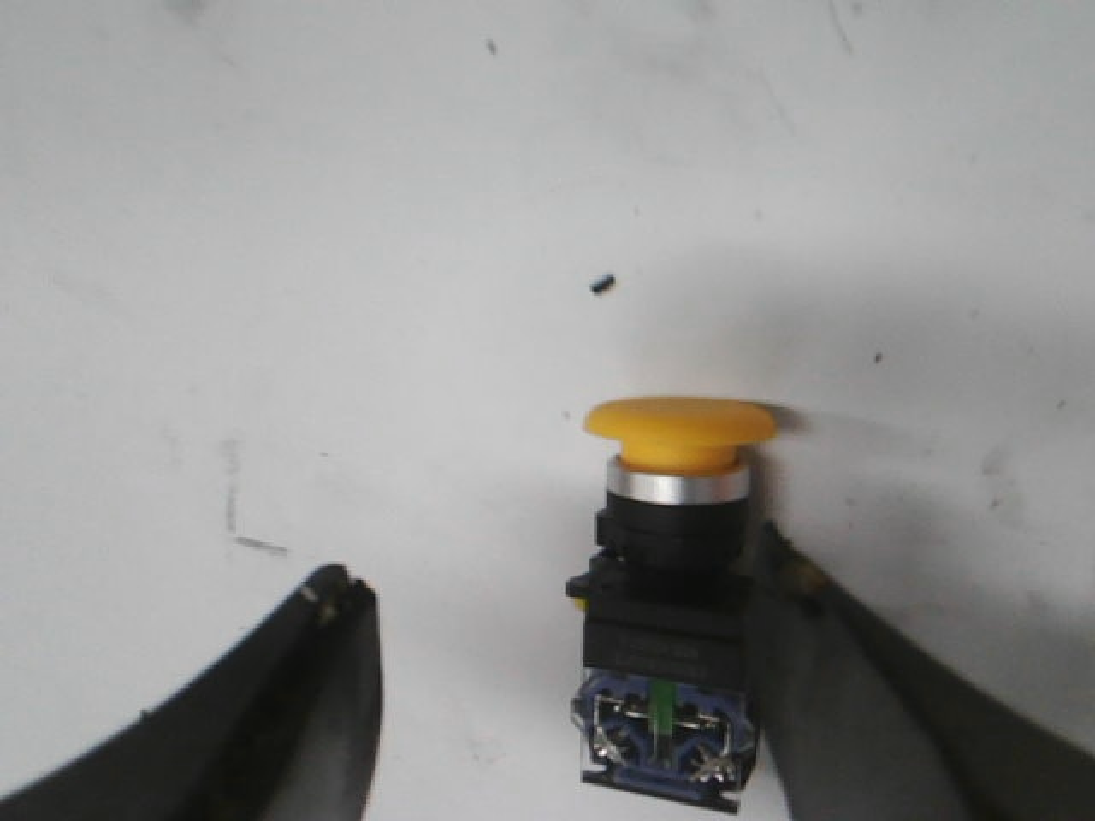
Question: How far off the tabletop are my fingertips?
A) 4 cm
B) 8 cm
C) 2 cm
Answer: B

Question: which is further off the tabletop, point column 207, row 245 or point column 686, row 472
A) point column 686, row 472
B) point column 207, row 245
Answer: A

